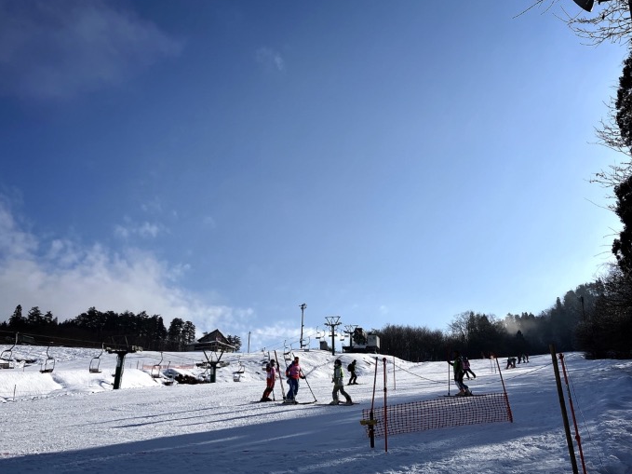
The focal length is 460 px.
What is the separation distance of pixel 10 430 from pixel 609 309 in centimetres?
1981

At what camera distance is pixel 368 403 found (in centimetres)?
1591

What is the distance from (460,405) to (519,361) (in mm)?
53695

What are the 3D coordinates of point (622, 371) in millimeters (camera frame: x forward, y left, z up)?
(20183, -14068, -6151)

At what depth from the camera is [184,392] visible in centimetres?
2297

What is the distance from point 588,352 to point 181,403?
46.9 m

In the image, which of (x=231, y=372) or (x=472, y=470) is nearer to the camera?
(x=472, y=470)

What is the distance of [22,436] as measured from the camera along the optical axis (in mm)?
10906

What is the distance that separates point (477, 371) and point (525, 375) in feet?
51.2

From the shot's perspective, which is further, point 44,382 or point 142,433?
point 44,382

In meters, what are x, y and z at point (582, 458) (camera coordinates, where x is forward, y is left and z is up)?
(5.61, -3.39, -2.82)

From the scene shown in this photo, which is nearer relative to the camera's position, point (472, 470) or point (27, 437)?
point (472, 470)

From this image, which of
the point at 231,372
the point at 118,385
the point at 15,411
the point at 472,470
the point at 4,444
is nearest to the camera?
the point at 472,470

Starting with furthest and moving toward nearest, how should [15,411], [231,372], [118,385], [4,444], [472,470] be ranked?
[231,372] > [118,385] > [15,411] > [4,444] > [472,470]

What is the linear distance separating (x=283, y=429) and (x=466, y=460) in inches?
206

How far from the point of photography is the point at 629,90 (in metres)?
14.7

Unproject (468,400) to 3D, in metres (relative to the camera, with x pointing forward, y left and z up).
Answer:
(14.40, -4.94, -5.28)

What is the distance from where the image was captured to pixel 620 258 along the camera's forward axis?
15866 millimetres

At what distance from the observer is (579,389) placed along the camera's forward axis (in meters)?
14.5

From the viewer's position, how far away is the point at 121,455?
8.46 meters

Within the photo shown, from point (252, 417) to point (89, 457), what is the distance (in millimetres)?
5764

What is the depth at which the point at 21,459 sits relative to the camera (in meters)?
8.27

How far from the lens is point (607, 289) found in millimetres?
16615
